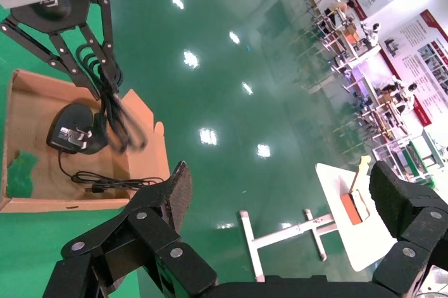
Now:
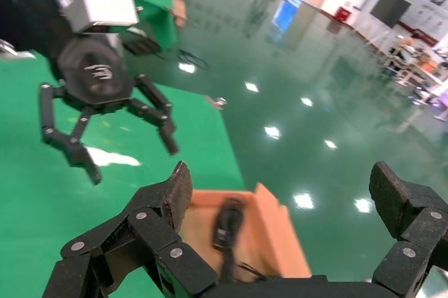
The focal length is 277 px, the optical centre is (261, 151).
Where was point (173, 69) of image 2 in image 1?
out of view
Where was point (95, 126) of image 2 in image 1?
out of view
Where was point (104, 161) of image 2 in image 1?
out of view
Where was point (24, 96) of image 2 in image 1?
out of view
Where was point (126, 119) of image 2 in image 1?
out of view
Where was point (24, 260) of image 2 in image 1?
out of view
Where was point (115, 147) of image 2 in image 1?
out of view
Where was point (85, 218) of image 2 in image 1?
out of view
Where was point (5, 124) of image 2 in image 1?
out of view
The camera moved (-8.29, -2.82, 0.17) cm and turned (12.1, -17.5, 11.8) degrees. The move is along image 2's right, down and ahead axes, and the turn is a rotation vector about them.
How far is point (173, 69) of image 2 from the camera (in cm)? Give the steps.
Same point in image 1: out of view, so can't triangulate
Depth by eye ~ 214.6 cm
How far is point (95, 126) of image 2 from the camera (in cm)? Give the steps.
Same point in image 1: out of view, so can't triangulate
Depth by eye ~ 62.8 cm
